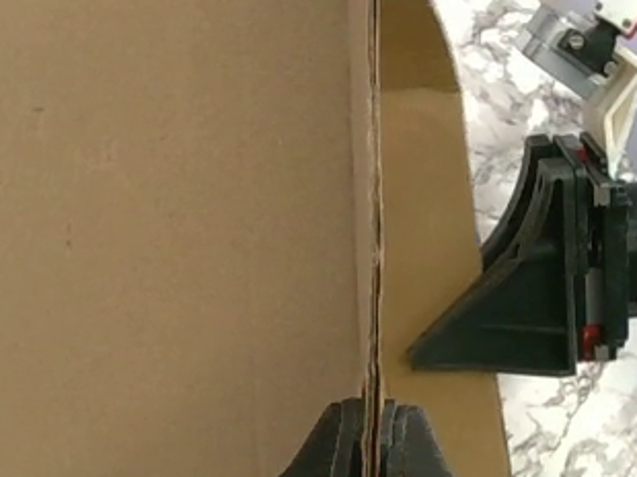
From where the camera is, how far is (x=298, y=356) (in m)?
0.16

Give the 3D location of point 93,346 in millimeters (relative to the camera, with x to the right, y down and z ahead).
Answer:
(-50, 24, 185)

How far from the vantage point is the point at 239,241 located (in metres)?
0.17

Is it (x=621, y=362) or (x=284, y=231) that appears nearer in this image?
(x=284, y=231)

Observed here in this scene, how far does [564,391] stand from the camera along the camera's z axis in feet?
1.74

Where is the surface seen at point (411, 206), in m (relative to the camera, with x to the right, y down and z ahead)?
(0.045, -0.015, 0.387)

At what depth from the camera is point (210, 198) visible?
16.7 centimetres

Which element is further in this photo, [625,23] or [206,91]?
[625,23]

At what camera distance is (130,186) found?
0.574 ft

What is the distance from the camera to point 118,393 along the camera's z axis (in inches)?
7.20

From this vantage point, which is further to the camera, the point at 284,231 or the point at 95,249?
the point at 95,249

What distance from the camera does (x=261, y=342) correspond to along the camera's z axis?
163 millimetres

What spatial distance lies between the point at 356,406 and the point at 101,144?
0.265 feet

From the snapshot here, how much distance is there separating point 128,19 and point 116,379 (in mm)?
76

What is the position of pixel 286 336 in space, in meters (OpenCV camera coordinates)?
(-0.006, 0.019, 0.160)

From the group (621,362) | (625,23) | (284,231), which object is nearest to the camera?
(284,231)

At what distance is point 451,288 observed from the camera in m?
0.39

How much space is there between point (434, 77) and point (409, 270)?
0.313 feet

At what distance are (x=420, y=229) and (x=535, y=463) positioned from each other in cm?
19.9

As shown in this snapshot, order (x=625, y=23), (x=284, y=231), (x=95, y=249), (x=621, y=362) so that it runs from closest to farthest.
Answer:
(x=284, y=231), (x=95, y=249), (x=625, y=23), (x=621, y=362)

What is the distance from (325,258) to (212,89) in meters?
0.04

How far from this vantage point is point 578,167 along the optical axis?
13.24 inches

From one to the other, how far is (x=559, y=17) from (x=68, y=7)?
0.23 meters
